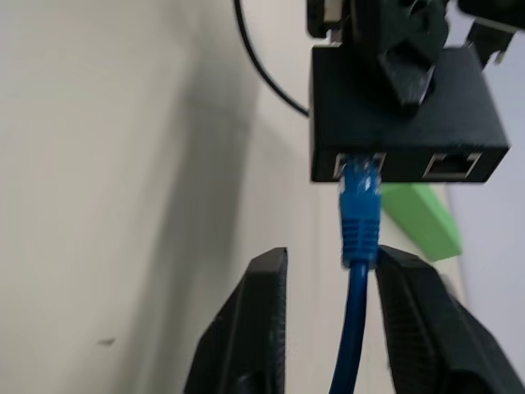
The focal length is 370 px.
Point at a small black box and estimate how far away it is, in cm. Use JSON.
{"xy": [455, 141], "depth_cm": 10.3}
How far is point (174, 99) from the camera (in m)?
0.214
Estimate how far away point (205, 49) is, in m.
0.248
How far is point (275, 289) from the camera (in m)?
0.081
